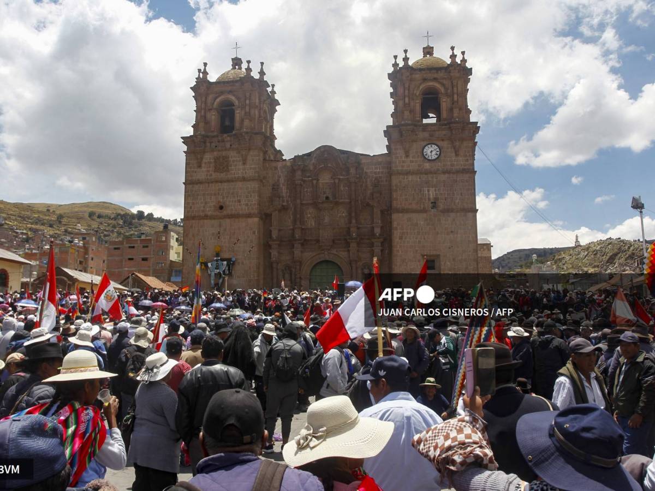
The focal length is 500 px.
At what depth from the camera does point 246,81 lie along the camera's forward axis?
3250 centimetres

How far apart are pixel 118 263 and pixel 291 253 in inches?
1845

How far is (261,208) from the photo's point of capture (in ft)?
104

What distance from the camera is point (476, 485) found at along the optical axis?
2125mm

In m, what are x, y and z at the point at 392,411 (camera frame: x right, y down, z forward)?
(0.44, 1.12, 3.36)

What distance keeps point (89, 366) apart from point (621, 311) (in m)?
12.2

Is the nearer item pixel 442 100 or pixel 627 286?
pixel 627 286

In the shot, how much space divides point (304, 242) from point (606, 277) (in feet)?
60.7

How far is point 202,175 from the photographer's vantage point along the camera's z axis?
3206 centimetres

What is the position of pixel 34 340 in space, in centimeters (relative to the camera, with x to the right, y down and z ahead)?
(-314, 102, 533)

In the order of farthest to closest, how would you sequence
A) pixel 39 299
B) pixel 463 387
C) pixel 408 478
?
pixel 39 299
pixel 463 387
pixel 408 478

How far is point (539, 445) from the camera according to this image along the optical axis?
220 cm

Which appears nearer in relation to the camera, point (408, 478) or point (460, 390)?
point (408, 478)

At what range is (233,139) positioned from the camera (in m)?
31.7

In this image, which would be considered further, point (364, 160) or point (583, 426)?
point (364, 160)

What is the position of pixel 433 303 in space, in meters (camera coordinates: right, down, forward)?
(3.97, 2.15, 18.61)

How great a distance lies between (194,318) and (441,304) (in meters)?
11.4

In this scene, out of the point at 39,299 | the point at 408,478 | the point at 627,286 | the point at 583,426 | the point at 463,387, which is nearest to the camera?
the point at 583,426

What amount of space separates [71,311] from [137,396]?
15161mm

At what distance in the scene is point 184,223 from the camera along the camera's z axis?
32312 millimetres

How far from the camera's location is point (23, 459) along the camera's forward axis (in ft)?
7.70

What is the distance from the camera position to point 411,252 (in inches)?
1159

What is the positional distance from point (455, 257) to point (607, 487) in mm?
27860
